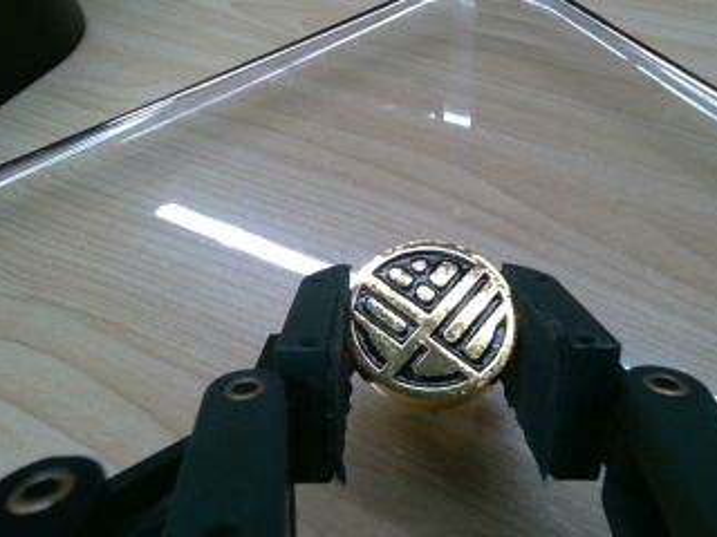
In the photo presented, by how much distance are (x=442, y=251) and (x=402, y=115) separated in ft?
0.33

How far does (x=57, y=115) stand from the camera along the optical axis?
191mm

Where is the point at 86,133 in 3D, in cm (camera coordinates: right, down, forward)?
(-10.0, -5.0, 18.3)

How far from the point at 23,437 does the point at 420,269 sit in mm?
106

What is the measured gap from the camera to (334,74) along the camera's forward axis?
0.630ft

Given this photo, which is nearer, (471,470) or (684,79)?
(471,470)

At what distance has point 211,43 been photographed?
21.1 centimetres

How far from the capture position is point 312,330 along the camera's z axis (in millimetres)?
75

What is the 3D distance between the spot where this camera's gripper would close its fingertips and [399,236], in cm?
3.8

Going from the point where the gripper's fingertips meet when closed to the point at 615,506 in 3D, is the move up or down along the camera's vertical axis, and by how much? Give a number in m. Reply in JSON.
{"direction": "down", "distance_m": 0.027}

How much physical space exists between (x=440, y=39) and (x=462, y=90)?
35 millimetres

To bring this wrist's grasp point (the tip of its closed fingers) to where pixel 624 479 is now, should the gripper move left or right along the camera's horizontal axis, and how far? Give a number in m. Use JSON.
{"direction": "right", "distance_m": 0.022}

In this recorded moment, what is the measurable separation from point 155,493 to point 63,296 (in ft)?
0.34

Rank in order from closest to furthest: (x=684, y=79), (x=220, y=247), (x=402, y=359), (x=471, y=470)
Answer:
(x=402, y=359)
(x=471, y=470)
(x=220, y=247)
(x=684, y=79)

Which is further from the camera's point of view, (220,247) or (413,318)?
(220,247)

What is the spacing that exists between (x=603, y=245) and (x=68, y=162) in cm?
18.0

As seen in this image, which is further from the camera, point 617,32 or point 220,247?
point 617,32

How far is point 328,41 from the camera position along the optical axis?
20.6 cm

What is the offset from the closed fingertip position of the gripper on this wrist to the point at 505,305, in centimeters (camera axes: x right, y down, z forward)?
(1.2, 0.0, -2.6)

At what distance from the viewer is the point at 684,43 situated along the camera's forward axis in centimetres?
18.9

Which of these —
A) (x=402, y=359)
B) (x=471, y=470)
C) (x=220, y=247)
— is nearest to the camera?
(x=402, y=359)

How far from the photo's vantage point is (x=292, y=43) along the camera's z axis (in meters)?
0.21

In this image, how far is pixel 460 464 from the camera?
0.11 m

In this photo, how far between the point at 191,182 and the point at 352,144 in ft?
0.18

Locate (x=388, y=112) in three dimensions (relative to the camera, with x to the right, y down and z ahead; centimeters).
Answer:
(1.1, -5.7, 17.7)

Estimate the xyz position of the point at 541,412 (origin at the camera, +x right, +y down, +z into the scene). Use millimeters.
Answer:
(29, 23, 75)

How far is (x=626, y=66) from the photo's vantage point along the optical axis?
0.600 ft
